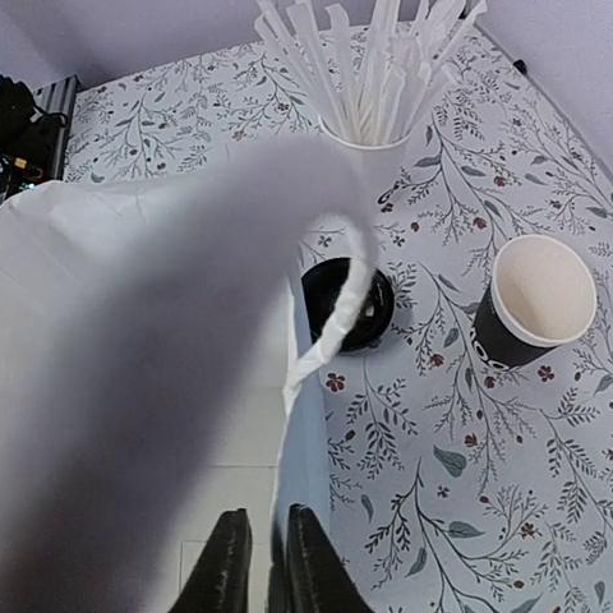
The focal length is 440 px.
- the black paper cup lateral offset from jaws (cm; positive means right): 22.0
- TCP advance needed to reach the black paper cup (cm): 20.6
